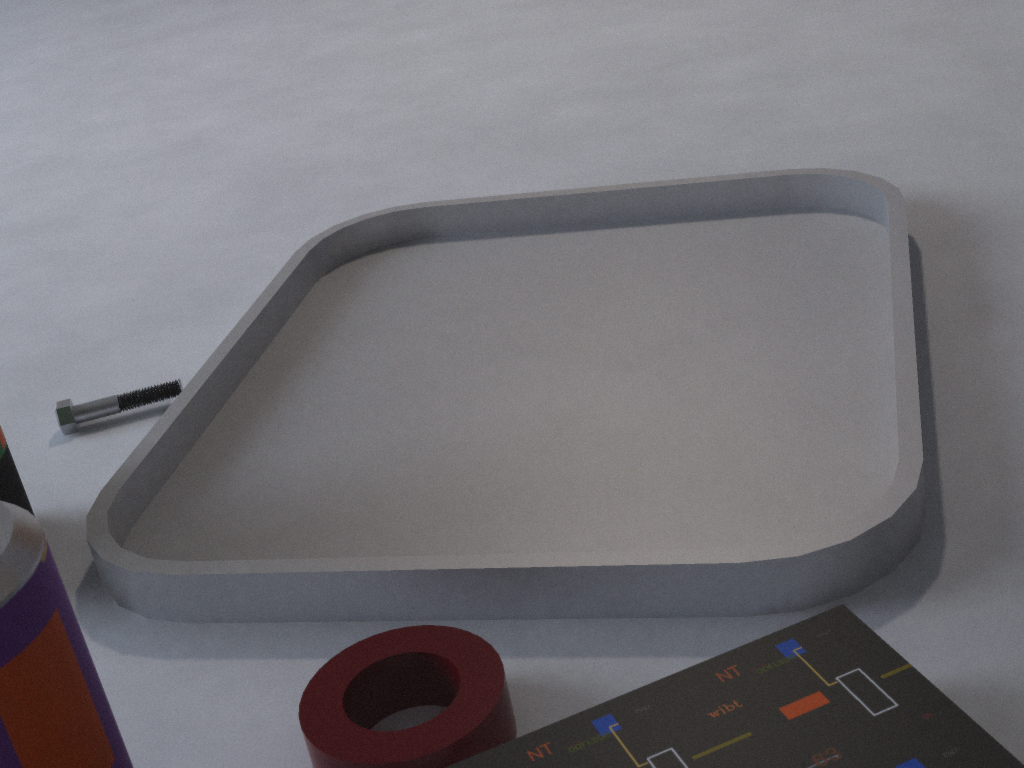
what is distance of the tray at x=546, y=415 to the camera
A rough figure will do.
around 542 millimetres

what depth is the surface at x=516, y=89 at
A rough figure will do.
around 940 millimetres

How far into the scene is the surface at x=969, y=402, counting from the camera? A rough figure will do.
around 505 millimetres

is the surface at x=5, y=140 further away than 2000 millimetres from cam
no

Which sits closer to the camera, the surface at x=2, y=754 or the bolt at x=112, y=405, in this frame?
the surface at x=2, y=754

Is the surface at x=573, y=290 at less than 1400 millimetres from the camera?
yes

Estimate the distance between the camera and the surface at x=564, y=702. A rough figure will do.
around 402 millimetres

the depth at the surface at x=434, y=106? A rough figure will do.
around 938 millimetres

